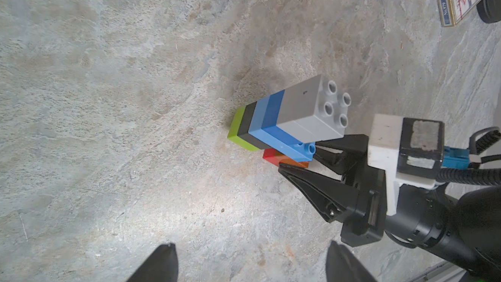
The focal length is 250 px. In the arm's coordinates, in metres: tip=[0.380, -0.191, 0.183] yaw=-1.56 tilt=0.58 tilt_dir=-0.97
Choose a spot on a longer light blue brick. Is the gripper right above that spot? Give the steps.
Longer light blue brick: at (277, 139)
Going straight down, the gripper lands at: (169, 141)
Offset right in the picture ≈ 0.077 m
Offset up in the picture ≈ 0.006 m
Picture right, in the arm's axes = (cos(yaw), sin(yaw)) = (cos(-1.56), sin(-1.56)) = (0.011, -1.000)
Picture up, in the arm's axes = (-sin(yaw), cos(yaw)) = (1.000, 0.011)
Move = offset right × picture right + offset up × picture up = 0.077 × (0.011, -1.000) + 0.006 × (1.000, 0.011) = (0.007, -0.077) m
New position = tip + move = (0.380, -0.191) + (0.007, -0.077) = (0.387, -0.268) m
Length of the move = √(0.007² + (-0.077)²) = 0.077 m
Lined up (within 0.02 m)? 0.077 ≥ 0.02, so no
